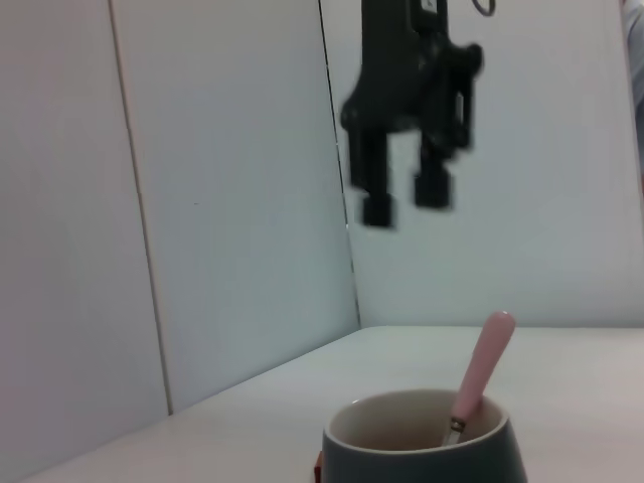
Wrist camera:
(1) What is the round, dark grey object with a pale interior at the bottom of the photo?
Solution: It is an open container resembling a cup or bowl.
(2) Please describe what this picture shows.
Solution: A dark gripper hangs above a white surface on which a dark grey container holds a pink-handled utensil, with pale panels in the background.
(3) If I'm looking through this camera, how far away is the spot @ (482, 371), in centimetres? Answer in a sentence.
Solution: It's 27.0 centimetres away.
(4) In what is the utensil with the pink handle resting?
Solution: In the dark grey container.
